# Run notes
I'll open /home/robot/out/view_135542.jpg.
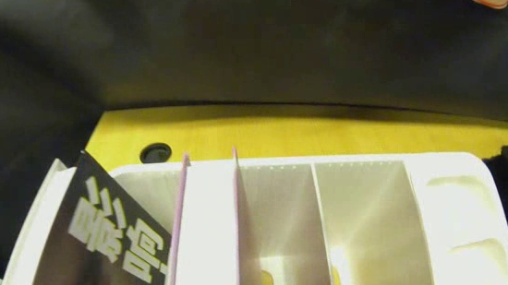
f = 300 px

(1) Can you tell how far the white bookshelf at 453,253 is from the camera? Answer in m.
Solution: Approx. 0.180 meters
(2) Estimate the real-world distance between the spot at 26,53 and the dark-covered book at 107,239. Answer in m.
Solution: Approx. 0.398 meters
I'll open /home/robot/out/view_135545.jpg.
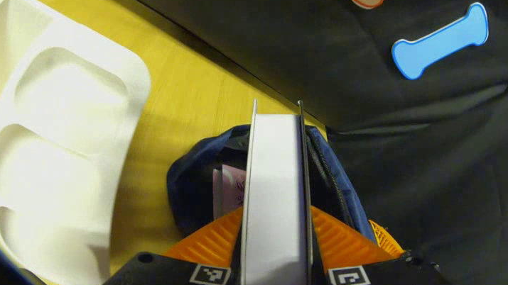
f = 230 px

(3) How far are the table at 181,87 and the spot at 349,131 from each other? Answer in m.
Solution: Approx. 0.589 meters
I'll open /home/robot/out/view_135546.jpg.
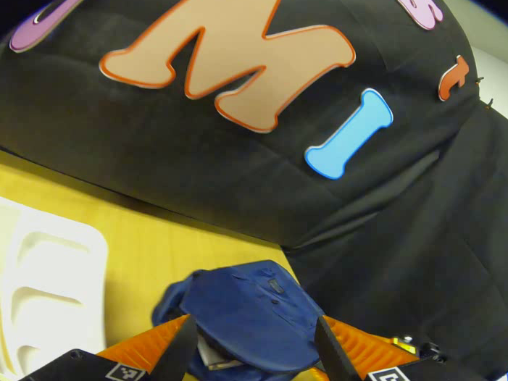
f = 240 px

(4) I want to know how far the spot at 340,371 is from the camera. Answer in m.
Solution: Approx. 0.070 meters
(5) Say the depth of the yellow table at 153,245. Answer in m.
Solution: Approx. 0.483 meters
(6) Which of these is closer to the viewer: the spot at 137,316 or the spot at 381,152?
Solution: The spot at 137,316
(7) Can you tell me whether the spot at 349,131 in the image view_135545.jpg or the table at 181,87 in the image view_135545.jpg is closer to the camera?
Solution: The table at 181,87 in the image view_135545.jpg
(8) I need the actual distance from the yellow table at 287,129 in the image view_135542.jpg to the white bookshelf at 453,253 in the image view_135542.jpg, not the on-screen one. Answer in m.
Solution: Approx. 0.388 meters
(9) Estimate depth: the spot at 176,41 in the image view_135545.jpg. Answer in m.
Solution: Approx. 0.431 meters
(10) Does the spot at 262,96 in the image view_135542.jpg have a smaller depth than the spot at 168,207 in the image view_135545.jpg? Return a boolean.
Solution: False
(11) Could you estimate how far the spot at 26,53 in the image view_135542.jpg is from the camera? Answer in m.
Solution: Approx. 0.340 meters
